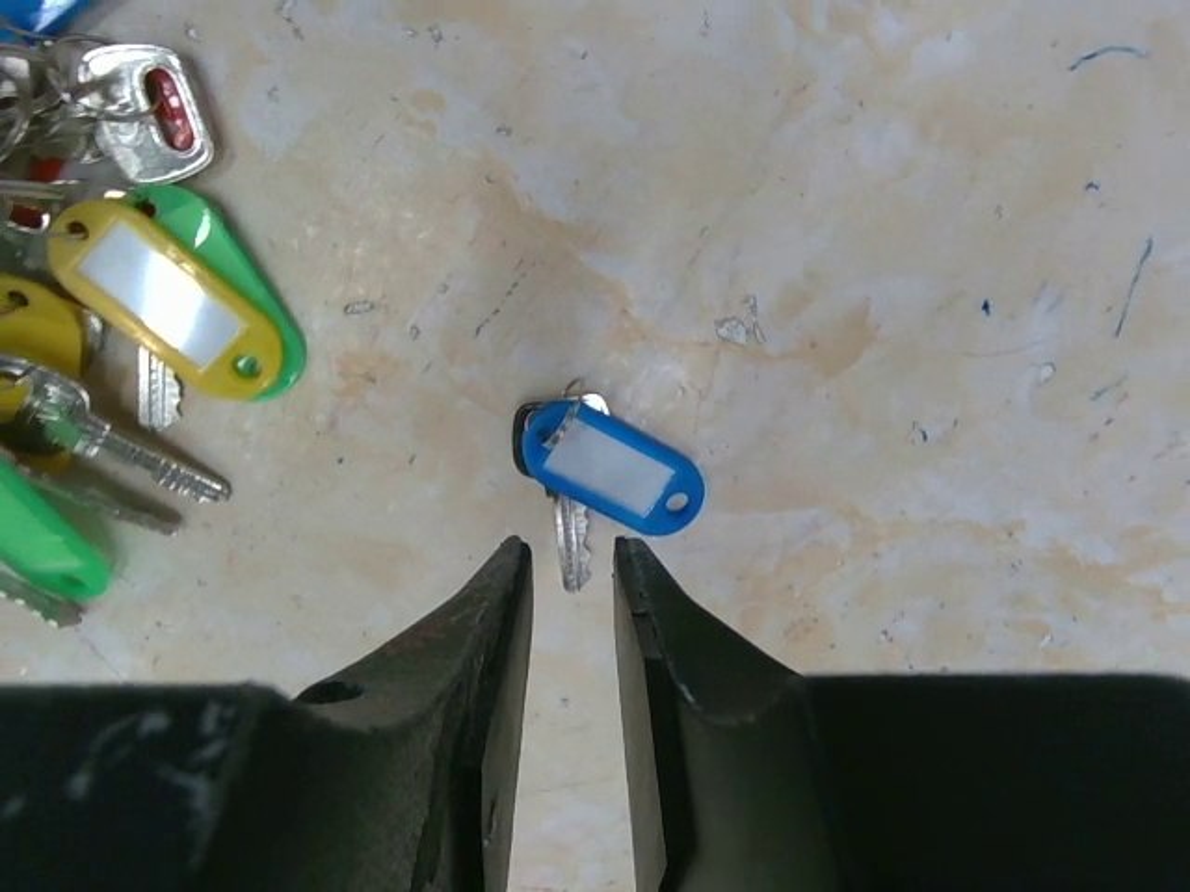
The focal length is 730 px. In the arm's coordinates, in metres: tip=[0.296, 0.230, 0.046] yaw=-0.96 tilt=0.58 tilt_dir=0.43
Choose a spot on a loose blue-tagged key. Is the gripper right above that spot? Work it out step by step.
Loose blue-tagged key: at (610, 465)
Going straight down, the gripper lands at: (563, 497)
Error right in the image: about 0.012 m
Error up in the image: about 0.008 m
Image right, in the arm's axes = (cos(yaw), sin(yaw)) = (cos(-0.96), sin(-0.96)) = (0.574, -0.819)
Image up, in the arm's axes = (-sin(yaw), cos(yaw)) = (0.819, 0.574)
Move = error right * image right + error up * image up = 0.012 * (0.574, -0.819) + 0.008 * (0.819, 0.574) = (0.013, -0.005) m
Target = tip + move = (0.296, 0.230) + (0.013, -0.005) = (0.309, 0.225) m
Distance to move = sqrt(0.013^2 + (-0.005)^2) = 0.014 m
Lined up (within 0.02 m)? 0.014 < 0.02, so yes
